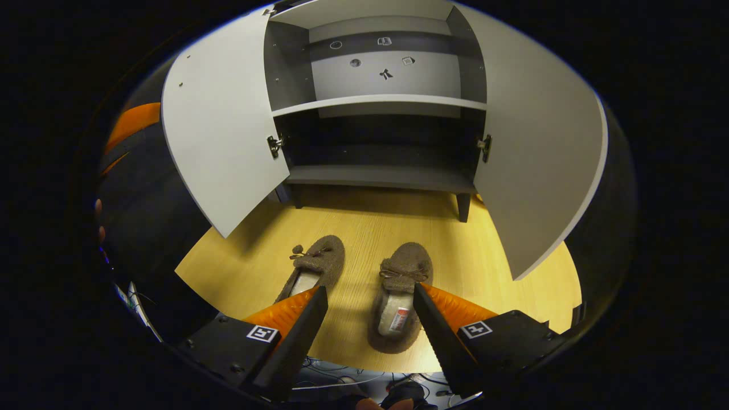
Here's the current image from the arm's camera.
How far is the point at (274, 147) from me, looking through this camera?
14.3 inches
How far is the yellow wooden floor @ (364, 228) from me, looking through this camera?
17.2 inches
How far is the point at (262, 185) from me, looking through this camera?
13.8 inches
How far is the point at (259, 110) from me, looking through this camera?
11.4 inches
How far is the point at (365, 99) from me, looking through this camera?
10.7 inches
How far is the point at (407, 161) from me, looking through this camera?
18.5 inches
